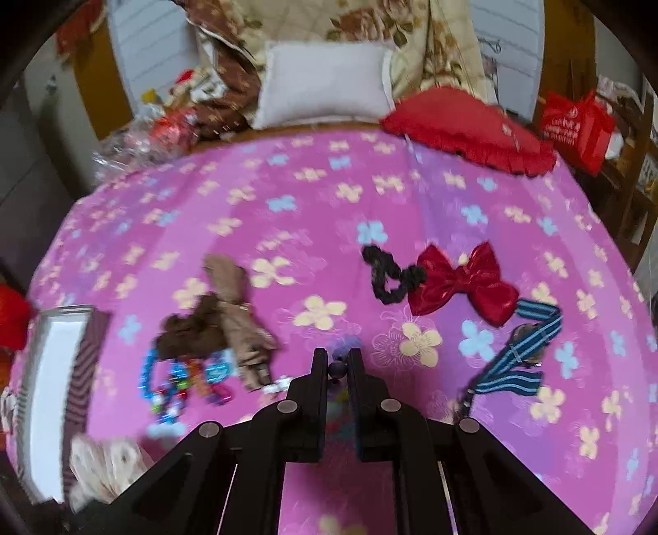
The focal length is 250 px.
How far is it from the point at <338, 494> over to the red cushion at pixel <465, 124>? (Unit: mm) 588 millimeters.
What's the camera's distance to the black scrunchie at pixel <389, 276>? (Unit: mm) 218 millimeters.
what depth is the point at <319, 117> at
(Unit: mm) 582 millimeters.
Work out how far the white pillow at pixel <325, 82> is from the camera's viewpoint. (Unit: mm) 533 millimeters.
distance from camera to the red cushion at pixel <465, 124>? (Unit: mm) 367 millimeters.
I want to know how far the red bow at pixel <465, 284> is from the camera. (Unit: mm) 206 millimeters.
